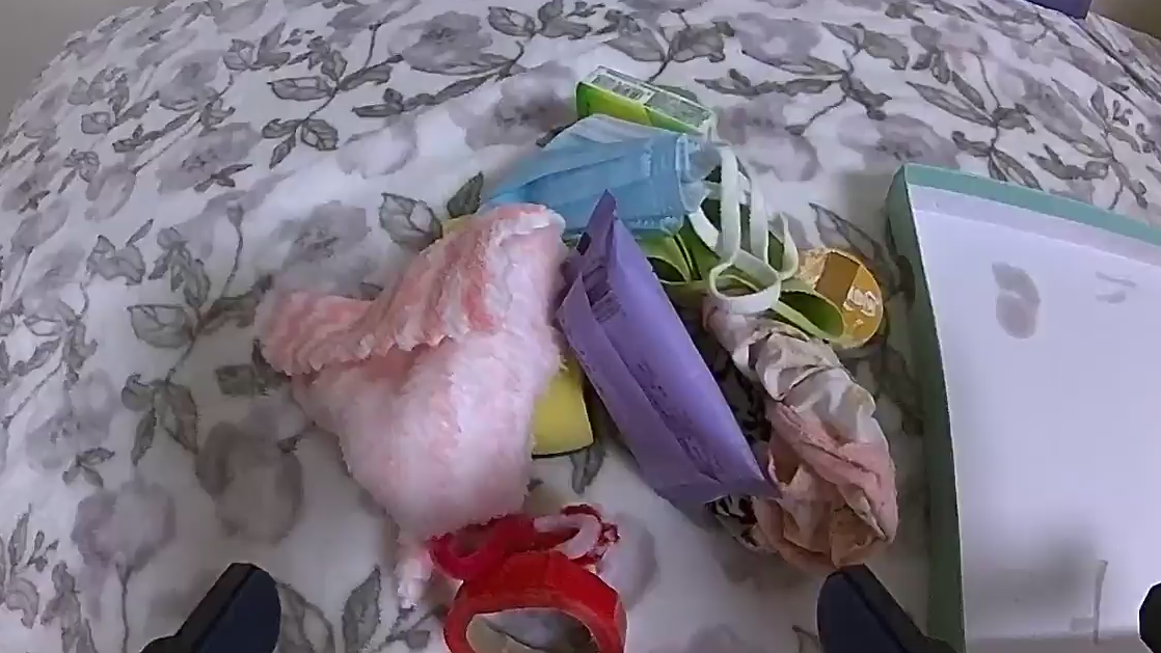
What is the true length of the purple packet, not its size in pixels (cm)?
9.5 cm.
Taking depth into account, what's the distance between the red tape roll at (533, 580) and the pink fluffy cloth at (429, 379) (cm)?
6.9 cm.
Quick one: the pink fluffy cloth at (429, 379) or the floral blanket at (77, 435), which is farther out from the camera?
The floral blanket.
